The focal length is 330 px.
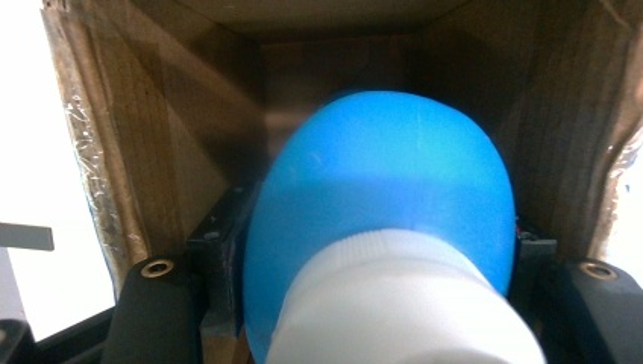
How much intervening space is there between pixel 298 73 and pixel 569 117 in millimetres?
167

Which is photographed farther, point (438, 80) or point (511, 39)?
point (438, 80)

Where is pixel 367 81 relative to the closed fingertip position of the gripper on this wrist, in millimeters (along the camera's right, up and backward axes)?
(21, 75, -104)

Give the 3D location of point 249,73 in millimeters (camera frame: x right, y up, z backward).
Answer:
(-41, 62, -185)

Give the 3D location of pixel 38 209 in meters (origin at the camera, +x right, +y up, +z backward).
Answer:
(-0.221, -0.021, -0.254)

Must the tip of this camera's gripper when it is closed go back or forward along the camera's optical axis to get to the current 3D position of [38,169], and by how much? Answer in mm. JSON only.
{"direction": "forward", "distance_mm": 132}

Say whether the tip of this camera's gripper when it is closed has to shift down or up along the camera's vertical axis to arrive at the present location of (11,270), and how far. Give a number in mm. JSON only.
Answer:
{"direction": "down", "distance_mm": 65}

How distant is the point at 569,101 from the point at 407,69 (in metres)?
0.144

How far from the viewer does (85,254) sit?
0.264 meters

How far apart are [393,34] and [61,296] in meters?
0.333

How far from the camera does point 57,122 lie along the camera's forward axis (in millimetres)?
234

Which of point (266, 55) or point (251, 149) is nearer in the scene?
point (251, 149)

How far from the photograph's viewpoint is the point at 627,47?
0.066m

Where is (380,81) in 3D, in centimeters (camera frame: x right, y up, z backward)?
(3.9, 6.7, -21.8)

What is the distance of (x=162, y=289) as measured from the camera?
61 millimetres

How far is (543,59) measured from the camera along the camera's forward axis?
0.090 metres

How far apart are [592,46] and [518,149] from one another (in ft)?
0.116

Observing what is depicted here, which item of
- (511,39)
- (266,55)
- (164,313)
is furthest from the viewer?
(266,55)

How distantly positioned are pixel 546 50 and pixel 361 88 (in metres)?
0.138

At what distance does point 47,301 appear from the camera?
0.912 feet

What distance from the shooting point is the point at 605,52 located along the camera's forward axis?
70 millimetres

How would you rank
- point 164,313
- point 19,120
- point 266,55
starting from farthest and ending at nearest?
1. point 19,120
2. point 266,55
3. point 164,313

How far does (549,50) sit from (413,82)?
4.80 inches

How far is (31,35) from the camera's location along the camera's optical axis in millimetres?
219

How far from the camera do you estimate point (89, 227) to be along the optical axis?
256mm

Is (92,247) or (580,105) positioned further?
(92,247)

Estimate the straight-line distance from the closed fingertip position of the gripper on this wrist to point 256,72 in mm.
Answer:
125
